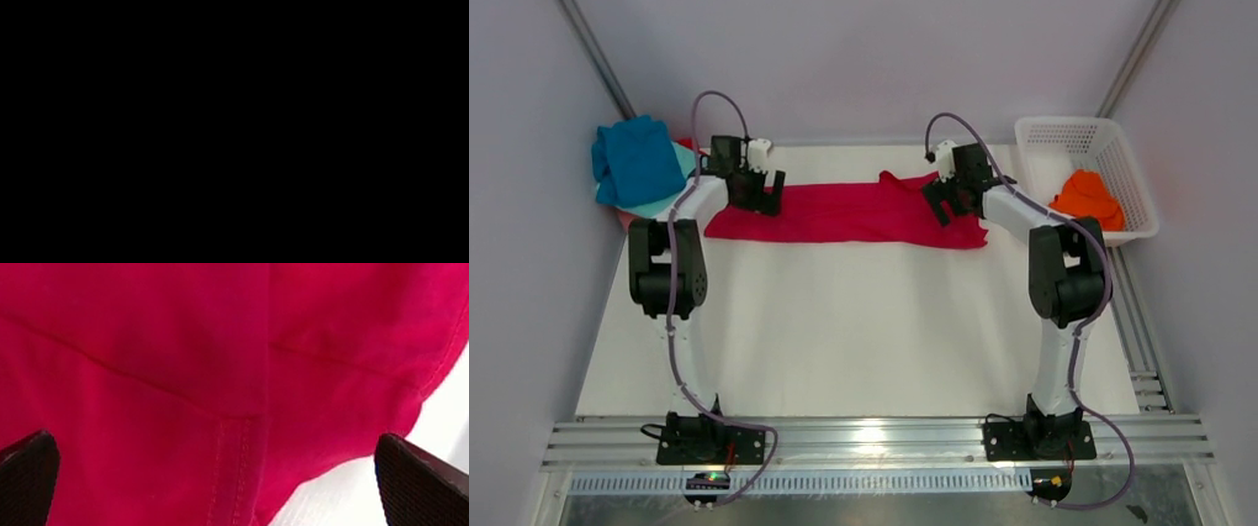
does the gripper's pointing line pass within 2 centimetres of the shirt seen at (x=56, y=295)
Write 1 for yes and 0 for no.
0
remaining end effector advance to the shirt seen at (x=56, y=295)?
4.1 centimetres
